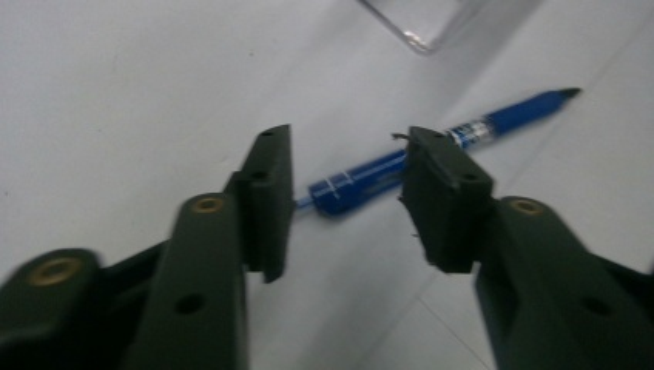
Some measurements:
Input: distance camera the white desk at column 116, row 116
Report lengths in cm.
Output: 13.9 cm
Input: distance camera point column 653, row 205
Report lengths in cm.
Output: 15.3 cm
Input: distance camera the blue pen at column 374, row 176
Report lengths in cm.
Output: 13.4 cm
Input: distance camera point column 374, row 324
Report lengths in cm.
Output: 12.9 cm
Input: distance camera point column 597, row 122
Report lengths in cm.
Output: 16.1 cm
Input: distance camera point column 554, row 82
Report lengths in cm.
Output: 16.4 cm
